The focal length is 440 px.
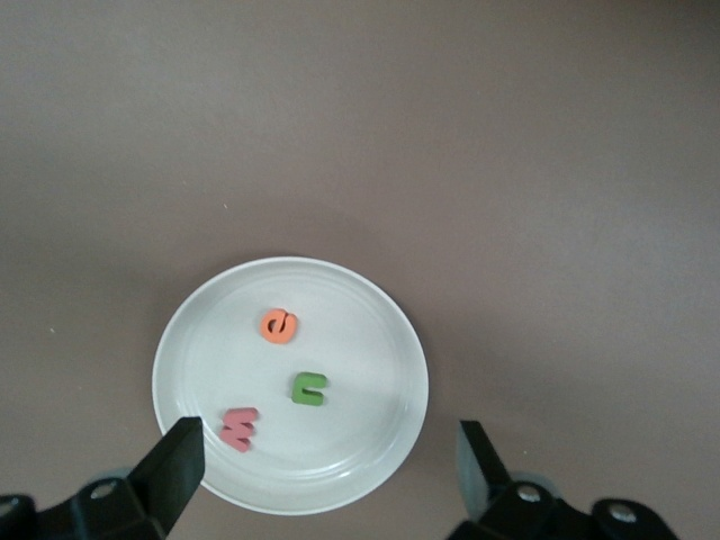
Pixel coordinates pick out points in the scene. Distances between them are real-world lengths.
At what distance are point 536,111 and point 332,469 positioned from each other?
0.312 meters

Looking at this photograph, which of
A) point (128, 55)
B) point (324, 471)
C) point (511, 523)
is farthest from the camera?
point (324, 471)

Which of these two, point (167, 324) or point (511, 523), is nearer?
point (511, 523)

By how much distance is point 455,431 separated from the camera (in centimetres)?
35.1

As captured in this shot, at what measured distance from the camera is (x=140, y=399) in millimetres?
339

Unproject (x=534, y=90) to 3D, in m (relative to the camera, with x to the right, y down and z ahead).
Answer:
(0.124, -0.131, 0.312)

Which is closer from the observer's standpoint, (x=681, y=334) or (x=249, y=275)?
(x=249, y=275)

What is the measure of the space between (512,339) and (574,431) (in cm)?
9.7

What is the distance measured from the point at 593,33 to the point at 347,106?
18.3 centimetres

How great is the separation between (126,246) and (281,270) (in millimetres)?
119

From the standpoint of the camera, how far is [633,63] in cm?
31.2

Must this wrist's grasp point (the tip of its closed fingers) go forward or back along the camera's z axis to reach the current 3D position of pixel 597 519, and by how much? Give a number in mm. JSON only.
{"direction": "back", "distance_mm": 69}

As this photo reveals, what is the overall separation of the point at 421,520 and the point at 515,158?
30.2 cm

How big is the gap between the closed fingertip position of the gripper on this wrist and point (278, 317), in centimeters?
16.7

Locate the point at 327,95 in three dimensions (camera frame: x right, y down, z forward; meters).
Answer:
(-0.025, -0.125, 0.308)

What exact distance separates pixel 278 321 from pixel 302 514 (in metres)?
0.170

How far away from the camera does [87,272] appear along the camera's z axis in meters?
0.322

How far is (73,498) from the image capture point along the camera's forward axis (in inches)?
4.11

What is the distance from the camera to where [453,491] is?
35.9 cm

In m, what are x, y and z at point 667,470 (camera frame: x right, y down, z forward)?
(0.256, 0.167, 0.362)

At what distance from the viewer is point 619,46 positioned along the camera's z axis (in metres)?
0.309

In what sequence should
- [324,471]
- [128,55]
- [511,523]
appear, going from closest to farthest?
1. [511,523]
2. [128,55]
3. [324,471]

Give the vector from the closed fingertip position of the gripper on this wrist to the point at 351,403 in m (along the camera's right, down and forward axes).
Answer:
(0.002, 0.042, 0.173)

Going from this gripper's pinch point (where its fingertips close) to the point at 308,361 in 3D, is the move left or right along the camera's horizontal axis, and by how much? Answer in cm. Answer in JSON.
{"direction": "left", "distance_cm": 3.0}

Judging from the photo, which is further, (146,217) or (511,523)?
(146,217)

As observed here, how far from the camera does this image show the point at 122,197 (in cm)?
31.5

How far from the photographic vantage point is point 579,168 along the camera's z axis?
12.68 inches
